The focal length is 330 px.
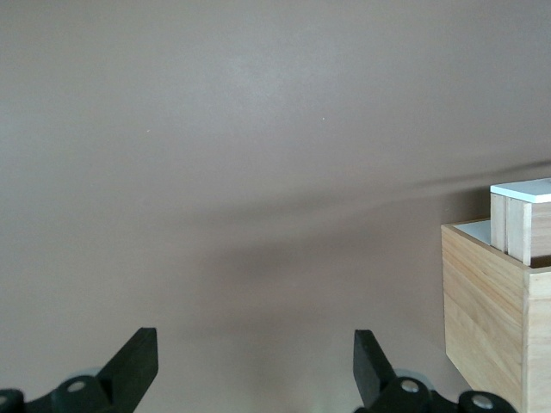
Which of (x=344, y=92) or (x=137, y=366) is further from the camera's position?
(x=344, y=92)

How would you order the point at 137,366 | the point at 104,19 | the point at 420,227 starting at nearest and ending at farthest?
the point at 137,366 → the point at 104,19 → the point at 420,227

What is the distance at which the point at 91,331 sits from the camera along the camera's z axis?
23.81 inches

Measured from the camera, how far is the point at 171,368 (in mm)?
622

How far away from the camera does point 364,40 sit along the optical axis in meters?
0.501

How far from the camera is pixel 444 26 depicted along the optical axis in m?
0.495

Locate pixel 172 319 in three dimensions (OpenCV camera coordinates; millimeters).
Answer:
(-191, 198, 600)

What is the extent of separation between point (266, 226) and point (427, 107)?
0.322 meters

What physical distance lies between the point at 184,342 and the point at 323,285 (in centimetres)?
27.5

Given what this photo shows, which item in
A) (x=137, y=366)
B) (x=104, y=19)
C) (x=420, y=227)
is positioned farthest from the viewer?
(x=420, y=227)

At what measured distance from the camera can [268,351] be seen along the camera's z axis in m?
0.617

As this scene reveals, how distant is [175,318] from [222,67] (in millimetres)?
436

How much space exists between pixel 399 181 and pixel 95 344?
0.617m

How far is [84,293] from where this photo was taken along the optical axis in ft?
1.938

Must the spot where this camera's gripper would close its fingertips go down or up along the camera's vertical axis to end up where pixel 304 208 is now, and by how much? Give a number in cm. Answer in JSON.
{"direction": "up", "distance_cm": 6.5}

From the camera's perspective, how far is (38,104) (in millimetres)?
520

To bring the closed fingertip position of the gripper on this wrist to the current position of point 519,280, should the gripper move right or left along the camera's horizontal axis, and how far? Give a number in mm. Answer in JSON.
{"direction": "right", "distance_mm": 298}

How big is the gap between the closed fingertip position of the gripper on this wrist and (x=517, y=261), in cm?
38.8

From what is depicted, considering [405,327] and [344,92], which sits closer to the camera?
[344,92]

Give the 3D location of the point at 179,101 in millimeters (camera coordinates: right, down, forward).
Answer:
(-154, -170, 518)

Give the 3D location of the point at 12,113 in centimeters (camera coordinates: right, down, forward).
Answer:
(-42.0, -15.4, 52.3)

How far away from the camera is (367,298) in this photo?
0.603m

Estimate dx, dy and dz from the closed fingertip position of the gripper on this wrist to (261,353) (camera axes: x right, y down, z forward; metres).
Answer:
(-0.021, 0.204, 0.453)

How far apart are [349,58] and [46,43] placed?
46.1 cm

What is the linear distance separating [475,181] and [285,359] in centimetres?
46.0

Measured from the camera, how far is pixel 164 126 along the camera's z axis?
0.528 m

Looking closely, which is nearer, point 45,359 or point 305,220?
point 305,220
